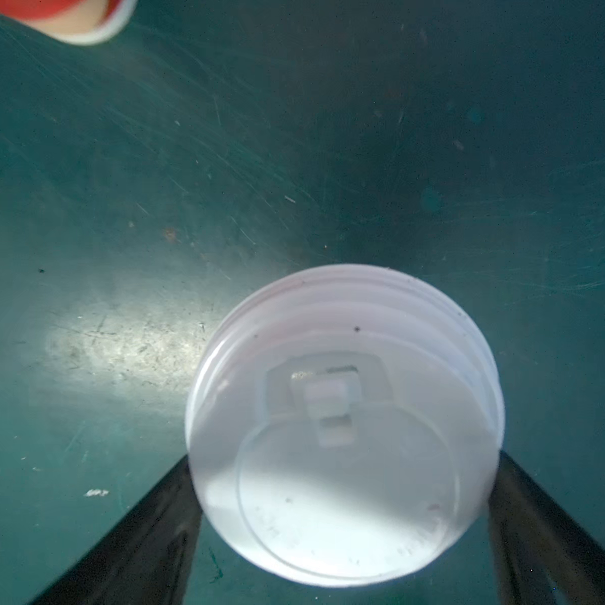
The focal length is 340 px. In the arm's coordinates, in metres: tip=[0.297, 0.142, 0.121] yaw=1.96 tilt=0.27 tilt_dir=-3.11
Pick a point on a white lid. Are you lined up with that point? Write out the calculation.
White lid: at (306, 502)
Spot straight below the gripper: (335, 485)
Offset right in the image ≈ -0.008 m
Offset up in the image ≈ 0.001 m
Image right, in the arm's axes = (cos(yaw), sin(yaw)) = (cos(1.96), sin(1.96)) = (-0.379, 0.925)
Image up, in the arm's axes = (-sin(yaw), cos(yaw)) = (-0.925, -0.379)
Move = offset right × image right + offset up × image up = -0.008 × (-0.379, 0.925) + 0.001 × (-0.925, -0.379) = (0.002, -0.008) m
New position = tip + move = (0.297, 0.142) + (0.002, -0.008) = (0.299, 0.134) m
Length of the move = √(0.002² + (-0.008)²) = 0.008 m
Lined up (within 0.02 m)? 0.008 < 0.02, so yes
